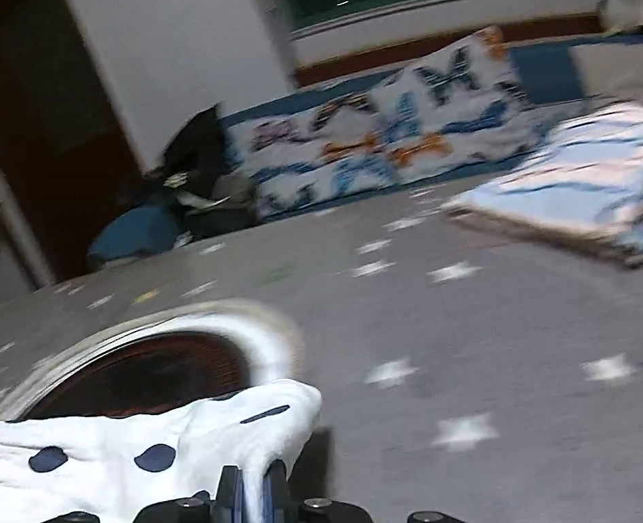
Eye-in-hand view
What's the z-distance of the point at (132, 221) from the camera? 158.6 centimeters.
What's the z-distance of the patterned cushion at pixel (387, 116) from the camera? 181.9 centimeters.
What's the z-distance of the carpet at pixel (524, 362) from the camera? 25.9 centimeters.
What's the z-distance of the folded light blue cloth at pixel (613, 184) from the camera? 33.0 centimeters.
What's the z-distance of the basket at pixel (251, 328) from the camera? 39.3 centimeters.
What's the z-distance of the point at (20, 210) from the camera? 242.9 centimeters.
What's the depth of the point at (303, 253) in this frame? 49.3 centimeters.
